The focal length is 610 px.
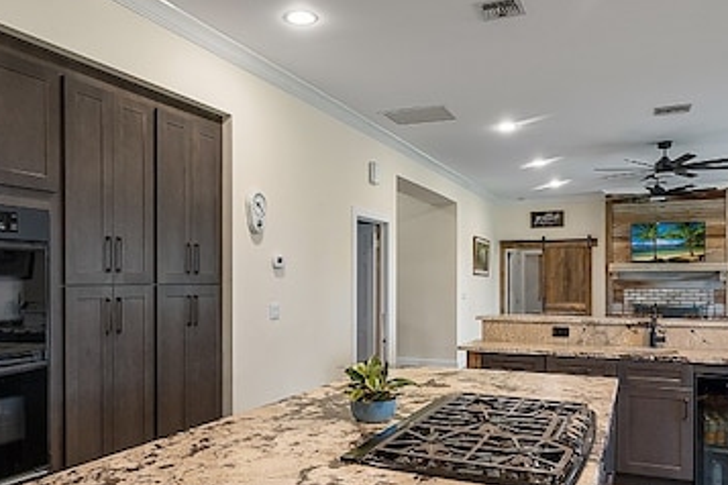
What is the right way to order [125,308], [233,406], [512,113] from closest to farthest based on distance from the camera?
[125,308] < [233,406] < [512,113]

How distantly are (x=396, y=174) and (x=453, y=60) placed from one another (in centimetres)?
231

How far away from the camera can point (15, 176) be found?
8.23 feet

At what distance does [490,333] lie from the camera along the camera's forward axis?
182 inches

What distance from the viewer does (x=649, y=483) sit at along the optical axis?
376cm

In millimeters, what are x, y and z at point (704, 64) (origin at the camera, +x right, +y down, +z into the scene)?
(2209, -1147, 4060)

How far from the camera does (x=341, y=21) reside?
3419mm

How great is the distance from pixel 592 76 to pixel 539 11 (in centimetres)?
119

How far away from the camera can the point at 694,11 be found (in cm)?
328

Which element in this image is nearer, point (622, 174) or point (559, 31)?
point (559, 31)

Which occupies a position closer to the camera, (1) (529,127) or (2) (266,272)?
(2) (266,272)

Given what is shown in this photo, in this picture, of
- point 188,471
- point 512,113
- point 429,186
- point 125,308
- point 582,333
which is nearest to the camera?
point 188,471

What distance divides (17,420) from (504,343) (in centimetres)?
311

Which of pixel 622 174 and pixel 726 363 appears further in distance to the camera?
pixel 622 174

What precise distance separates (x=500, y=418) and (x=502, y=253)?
9.02 m

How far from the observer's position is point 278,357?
4.12m

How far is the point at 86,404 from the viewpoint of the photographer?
2.76 m

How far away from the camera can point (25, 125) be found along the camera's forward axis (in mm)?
2570

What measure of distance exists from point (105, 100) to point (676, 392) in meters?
3.53

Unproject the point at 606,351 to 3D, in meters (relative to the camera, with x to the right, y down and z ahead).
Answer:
(1.56, 0.71, 3.91)

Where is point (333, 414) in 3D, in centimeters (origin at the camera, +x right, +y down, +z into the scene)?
(-10, 55, 190)

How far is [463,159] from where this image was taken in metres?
7.15

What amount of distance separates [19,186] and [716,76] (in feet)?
14.2
